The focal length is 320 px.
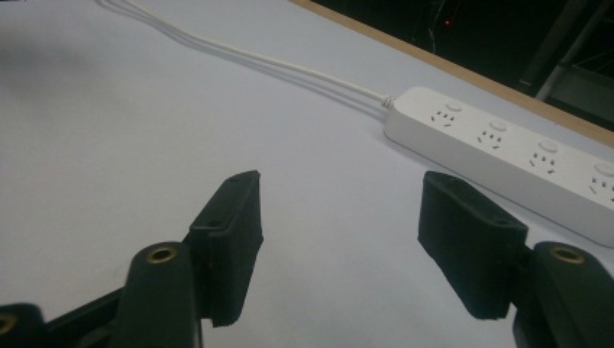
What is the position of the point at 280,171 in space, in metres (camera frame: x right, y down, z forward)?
(-0.020, -0.002, 0.247)

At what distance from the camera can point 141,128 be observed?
264mm

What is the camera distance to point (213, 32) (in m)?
0.432

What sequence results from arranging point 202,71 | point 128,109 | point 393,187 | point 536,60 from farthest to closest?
point 536,60
point 202,71
point 128,109
point 393,187

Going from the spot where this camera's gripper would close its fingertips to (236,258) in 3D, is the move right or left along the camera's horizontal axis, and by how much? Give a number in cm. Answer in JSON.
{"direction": "left", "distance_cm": 2.5}

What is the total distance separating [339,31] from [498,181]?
0.352m

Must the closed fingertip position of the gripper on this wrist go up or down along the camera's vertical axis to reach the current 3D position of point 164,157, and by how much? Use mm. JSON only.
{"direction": "up", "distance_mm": 22}

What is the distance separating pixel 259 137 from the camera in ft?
0.908

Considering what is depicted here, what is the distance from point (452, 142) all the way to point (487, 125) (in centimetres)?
4.5

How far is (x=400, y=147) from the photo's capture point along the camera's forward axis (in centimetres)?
28.7

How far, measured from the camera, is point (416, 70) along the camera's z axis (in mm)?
412

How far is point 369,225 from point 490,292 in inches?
5.74

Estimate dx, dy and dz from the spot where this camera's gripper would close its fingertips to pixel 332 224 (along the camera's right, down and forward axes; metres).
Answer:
(0.009, 0.025, 0.104)

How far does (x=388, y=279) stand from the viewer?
0.191 meters

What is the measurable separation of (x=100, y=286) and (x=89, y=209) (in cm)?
5.8

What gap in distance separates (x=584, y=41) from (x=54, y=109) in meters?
1.593

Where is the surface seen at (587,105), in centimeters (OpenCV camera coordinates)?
(104.7, -26.0, 116.0)

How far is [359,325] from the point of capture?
169 mm

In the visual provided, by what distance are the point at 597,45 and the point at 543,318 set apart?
1.556m

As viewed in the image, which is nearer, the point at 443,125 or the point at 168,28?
the point at 443,125

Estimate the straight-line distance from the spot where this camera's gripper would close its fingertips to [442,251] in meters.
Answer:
0.040

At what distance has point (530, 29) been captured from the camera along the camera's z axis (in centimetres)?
137.4

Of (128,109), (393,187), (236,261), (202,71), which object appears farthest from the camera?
(202,71)

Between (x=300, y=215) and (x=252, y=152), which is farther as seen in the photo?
(x=252, y=152)

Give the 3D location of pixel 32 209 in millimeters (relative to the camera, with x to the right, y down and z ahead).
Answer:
(-169, 21, 193)

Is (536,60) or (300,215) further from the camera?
(536,60)

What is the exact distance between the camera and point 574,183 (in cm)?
22.5
